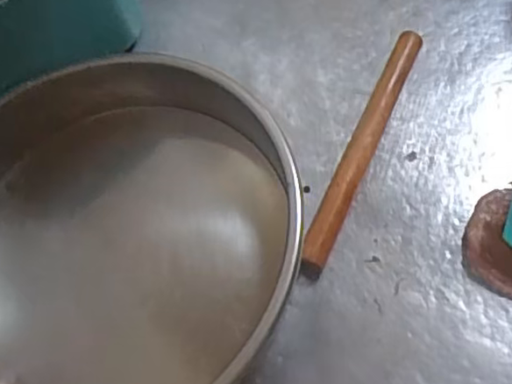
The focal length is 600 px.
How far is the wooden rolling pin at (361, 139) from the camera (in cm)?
55.5
